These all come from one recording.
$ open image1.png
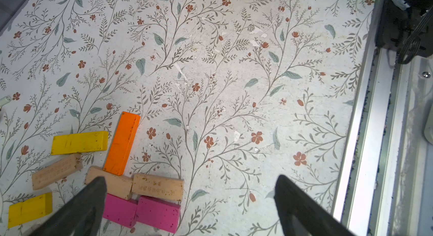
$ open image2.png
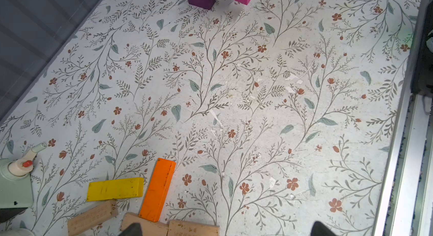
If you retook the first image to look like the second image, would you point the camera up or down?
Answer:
up
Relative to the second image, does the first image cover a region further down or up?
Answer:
down
